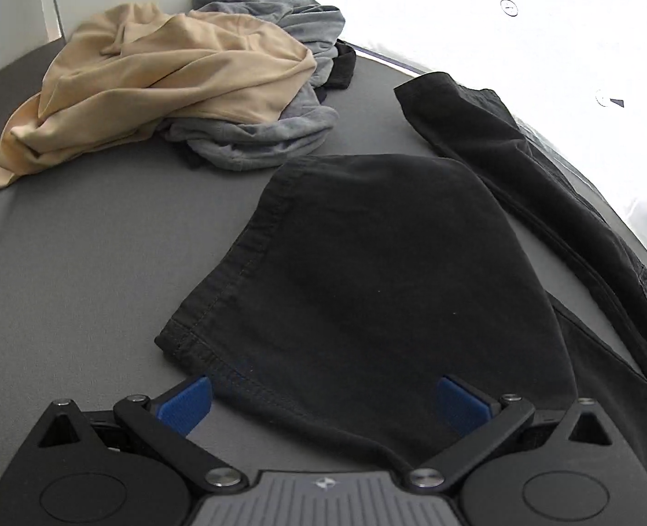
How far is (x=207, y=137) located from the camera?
29.3 centimetres

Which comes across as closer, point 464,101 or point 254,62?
point 254,62

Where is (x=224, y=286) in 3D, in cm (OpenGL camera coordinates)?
(-6.8, -1.5, -22.6)

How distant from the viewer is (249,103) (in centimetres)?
28.5

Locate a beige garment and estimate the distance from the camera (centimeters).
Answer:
[164, 77], 27.1 centimeters

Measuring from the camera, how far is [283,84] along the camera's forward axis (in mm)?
311

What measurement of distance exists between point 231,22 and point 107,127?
0.612 ft

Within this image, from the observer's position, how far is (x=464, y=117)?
353 mm

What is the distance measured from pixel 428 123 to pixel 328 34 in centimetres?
19.2

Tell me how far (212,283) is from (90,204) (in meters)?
0.163

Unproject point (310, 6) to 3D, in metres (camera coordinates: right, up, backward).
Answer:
(-0.019, 0.380, -0.394)

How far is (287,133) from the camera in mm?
305

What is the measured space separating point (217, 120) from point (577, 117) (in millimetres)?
509

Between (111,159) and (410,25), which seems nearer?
(111,159)

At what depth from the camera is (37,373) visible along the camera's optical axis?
0.574ft

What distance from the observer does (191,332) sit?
205 millimetres

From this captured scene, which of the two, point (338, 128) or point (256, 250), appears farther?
point (338, 128)

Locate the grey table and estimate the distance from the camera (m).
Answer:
(72, 261), 0.229 m

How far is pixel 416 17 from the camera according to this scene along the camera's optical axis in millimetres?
445
